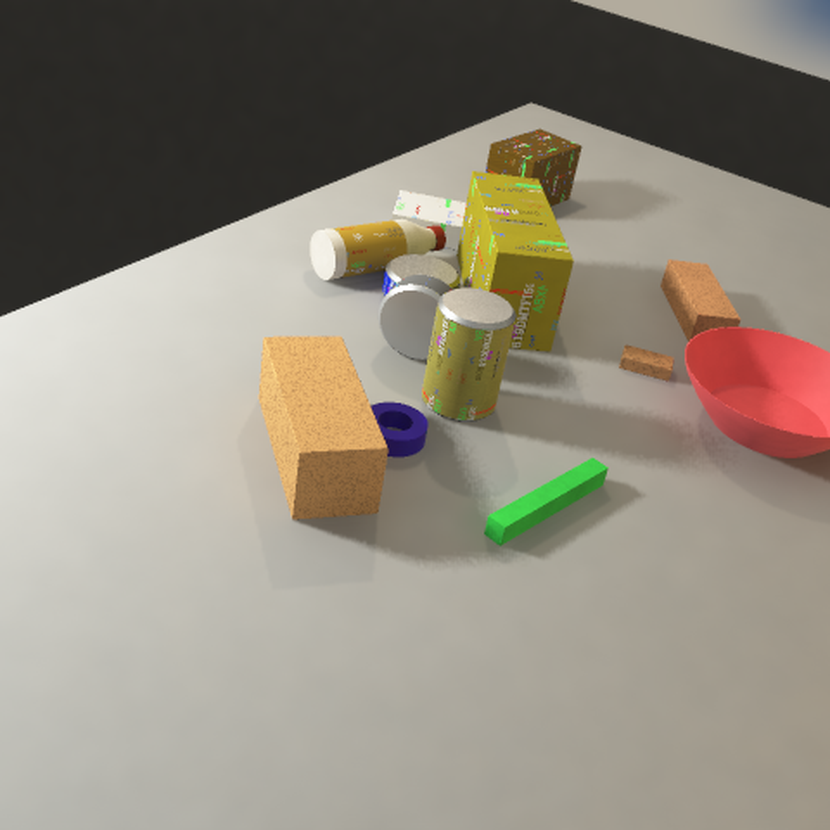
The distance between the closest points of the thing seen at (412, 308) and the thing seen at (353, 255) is 4.3 in.
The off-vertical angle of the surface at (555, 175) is 0°.
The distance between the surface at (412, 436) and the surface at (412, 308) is 6.6 in.
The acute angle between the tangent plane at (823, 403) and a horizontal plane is 49°.
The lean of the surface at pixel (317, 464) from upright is 0°.
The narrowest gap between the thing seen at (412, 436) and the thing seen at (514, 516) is 4.5 in.
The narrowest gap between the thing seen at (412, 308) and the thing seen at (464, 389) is 0.7 in.
